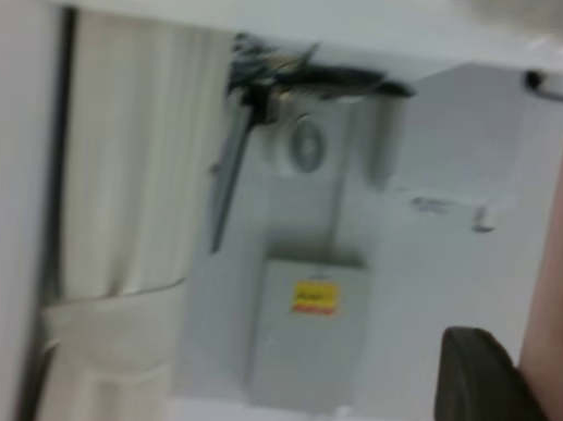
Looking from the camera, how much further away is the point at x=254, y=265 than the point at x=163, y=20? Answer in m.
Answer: Around 1.63 meters deeper.
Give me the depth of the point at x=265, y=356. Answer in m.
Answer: The camera is 2.25 meters from the point at x=265, y=356.
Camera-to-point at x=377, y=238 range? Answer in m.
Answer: I'd say 2.34 meters.
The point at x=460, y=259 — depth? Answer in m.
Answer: Estimated at 2.36 meters.
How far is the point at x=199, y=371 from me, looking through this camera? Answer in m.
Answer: Maybe 2.32 meters.
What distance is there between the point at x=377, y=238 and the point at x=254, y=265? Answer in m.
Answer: They're about 0.44 meters apart.
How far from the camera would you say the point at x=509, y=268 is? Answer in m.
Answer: About 2.37 meters from the camera.
